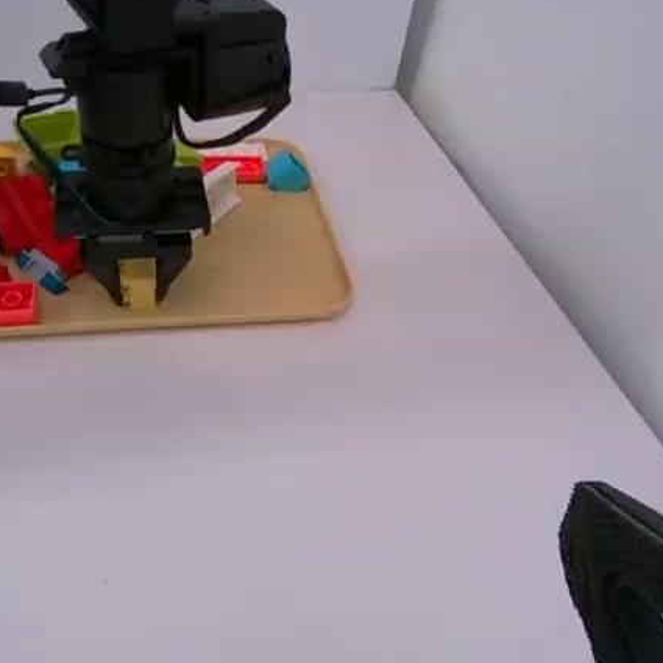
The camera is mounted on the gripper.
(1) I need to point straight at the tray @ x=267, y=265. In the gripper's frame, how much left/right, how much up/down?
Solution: Left by 0.3 in, down by 5.4 in.
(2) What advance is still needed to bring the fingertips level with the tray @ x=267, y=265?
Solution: 16.6 in.
